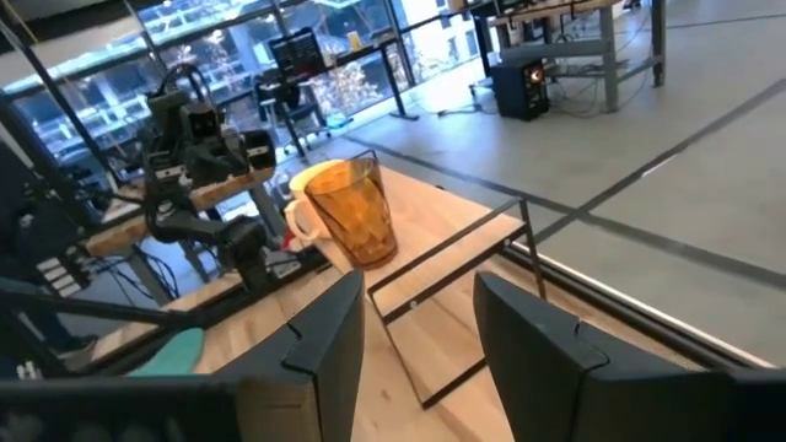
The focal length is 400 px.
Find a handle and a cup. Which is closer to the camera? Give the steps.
Handle: at (307, 237), depth ≈ 54.4 cm
Cup: at (345, 190), depth ≈ 42.8 cm
Comparison: 42.8 < 54.4
Closer to the camera: cup
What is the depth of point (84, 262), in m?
1.59
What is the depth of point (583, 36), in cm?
342.1
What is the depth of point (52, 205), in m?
1.70
